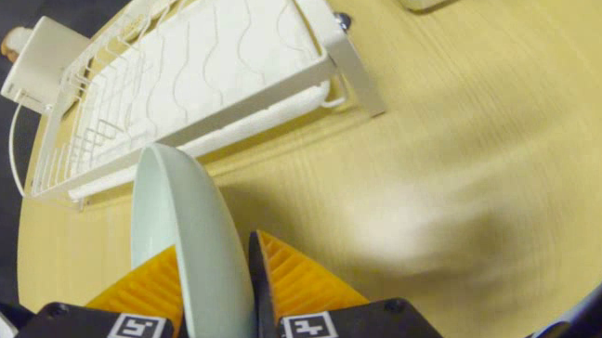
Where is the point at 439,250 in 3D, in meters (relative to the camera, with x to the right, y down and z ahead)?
(0.085, 0.058, 0.158)

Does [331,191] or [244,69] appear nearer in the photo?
[331,191]

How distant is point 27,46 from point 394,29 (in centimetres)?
59.5

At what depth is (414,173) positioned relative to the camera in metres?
0.178

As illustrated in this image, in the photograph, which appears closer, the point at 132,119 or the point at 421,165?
the point at 421,165

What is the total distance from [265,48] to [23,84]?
48.7 cm

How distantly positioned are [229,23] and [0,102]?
3.256 ft

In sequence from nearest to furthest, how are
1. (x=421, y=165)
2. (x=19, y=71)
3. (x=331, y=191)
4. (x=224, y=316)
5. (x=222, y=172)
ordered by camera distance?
(x=224, y=316) → (x=421, y=165) → (x=331, y=191) → (x=222, y=172) → (x=19, y=71)

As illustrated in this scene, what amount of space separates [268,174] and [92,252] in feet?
0.916

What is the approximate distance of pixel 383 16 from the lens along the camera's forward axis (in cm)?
21.3

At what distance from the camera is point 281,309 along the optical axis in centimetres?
9.2

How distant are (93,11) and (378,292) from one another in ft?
3.034

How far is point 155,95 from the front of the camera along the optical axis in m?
0.318

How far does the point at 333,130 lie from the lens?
21.2 cm

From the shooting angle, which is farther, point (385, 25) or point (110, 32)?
point (110, 32)

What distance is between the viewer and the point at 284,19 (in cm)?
25.4

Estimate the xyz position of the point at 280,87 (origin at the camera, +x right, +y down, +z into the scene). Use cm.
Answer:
(-1.0, -4.8, 14.9)

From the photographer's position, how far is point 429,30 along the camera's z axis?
19.1 cm

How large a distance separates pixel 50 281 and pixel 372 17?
2.085ft

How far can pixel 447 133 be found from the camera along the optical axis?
0.173 meters

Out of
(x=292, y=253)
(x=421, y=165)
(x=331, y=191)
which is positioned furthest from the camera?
(x=331, y=191)

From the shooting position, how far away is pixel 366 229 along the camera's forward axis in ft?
0.599

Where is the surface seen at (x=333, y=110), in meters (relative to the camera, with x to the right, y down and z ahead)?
(0.024, -0.047, 0.215)
